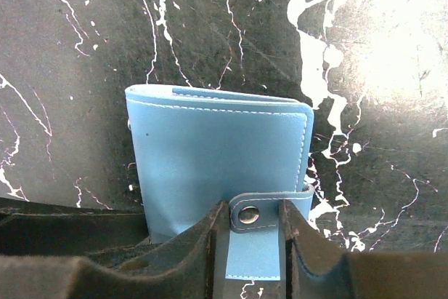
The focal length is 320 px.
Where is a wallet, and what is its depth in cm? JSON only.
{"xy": [221, 141], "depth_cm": 13.3}
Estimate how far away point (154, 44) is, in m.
0.131
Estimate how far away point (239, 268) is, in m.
0.172
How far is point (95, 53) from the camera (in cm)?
13.5
